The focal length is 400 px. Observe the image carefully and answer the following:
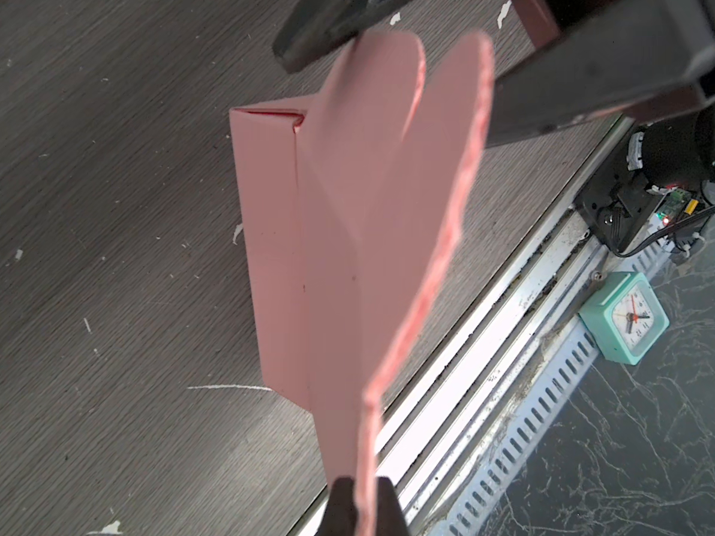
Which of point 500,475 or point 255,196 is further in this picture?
point 500,475

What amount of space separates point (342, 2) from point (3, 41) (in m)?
0.277

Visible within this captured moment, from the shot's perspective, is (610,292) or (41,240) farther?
(610,292)

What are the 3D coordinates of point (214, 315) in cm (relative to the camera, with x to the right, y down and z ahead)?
(-10.3, 3.2, 28.9)

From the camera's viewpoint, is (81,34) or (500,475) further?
(500,475)

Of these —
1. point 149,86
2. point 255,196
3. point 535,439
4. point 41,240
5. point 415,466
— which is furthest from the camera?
point 535,439

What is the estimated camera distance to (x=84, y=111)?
269 millimetres

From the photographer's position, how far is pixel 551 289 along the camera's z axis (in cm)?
38.0

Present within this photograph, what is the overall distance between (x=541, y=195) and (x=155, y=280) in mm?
337

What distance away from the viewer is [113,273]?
0.270 metres

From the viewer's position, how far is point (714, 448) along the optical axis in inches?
16.90

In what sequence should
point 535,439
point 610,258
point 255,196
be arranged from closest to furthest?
1. point 255,196
2. point 535,439
3. point 610,258

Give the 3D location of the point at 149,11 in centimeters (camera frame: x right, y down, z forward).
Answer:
(-14.6, -16.8, 28.4)

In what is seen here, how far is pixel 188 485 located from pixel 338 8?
0.959 feet

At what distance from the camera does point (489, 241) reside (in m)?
0.362

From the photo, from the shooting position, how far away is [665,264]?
419mm

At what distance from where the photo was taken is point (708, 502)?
1.390ft

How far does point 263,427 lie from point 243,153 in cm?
20.7

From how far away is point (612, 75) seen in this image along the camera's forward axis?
86mm

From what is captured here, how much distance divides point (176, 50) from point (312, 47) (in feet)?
0.753

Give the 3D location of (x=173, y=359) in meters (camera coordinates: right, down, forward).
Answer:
(-0.129, 0.060, 0.280)

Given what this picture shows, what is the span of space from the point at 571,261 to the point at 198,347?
0.340 m

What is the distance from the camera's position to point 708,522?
1.386ft
